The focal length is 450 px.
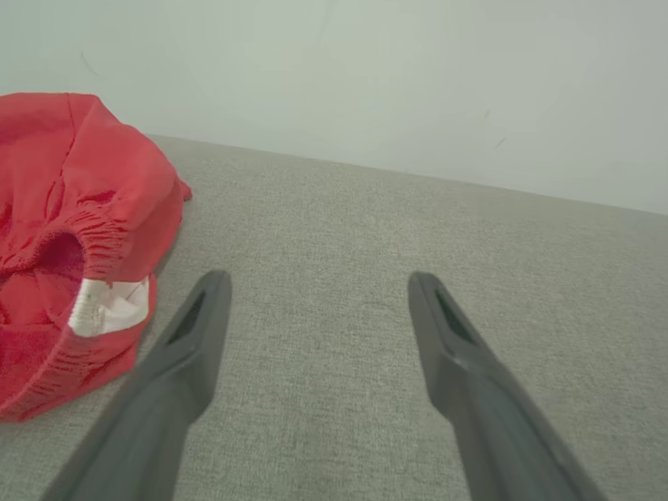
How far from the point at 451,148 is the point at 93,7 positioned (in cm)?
51.8

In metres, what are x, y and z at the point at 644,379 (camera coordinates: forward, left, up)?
(0.250, -0.175, -0.073)

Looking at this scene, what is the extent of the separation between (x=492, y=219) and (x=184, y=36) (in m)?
0.457

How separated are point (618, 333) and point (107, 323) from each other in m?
0.292

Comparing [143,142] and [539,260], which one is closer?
[143,142]

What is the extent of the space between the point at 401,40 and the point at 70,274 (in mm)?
516

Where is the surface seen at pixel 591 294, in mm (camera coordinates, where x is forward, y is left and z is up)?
(308, -176, -30)

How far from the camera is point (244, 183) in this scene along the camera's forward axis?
1.223ft

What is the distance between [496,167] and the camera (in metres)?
0.667

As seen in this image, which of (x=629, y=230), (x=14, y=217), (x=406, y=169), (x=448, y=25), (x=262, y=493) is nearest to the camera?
(x=262, y=493)

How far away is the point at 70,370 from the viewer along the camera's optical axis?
0.540 feet

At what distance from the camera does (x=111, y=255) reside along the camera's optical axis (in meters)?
0.179

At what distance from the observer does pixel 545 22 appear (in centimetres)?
56.9

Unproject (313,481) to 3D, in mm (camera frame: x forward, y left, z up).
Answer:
(176, 9, -96)

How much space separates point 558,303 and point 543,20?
17.27 inches

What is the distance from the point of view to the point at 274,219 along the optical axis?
326 millimetres

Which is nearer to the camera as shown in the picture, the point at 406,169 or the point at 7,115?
the point at 7,115

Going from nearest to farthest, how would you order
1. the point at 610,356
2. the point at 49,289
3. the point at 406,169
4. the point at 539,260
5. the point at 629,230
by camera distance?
the point at 49,289
the point at 610,356
the point at 539,260
the point at 629,230
the point at 406,169

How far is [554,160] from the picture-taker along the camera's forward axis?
0.664 meters

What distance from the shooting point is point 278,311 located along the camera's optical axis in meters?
0.245

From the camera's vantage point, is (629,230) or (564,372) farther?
(629,230)

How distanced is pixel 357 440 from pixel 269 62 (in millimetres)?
528

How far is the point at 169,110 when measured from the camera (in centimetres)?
61.8
